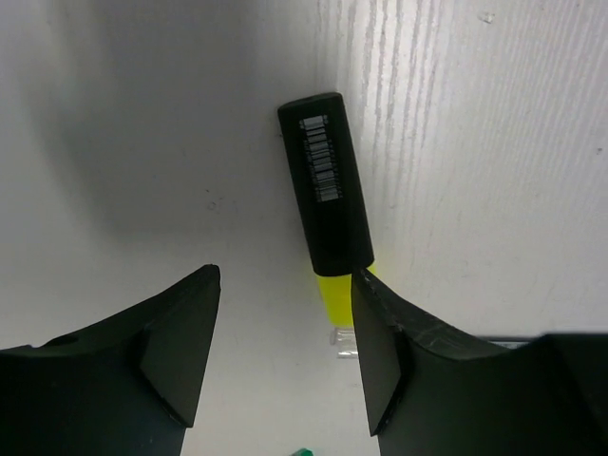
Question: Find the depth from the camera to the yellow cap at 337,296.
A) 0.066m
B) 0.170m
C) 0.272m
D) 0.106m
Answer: B)

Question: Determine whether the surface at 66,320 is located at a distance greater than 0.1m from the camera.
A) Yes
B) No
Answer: A)

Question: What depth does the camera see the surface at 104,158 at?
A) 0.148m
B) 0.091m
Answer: A)

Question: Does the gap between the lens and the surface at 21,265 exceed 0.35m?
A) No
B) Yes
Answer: A)

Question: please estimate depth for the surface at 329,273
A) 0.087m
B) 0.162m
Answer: B)

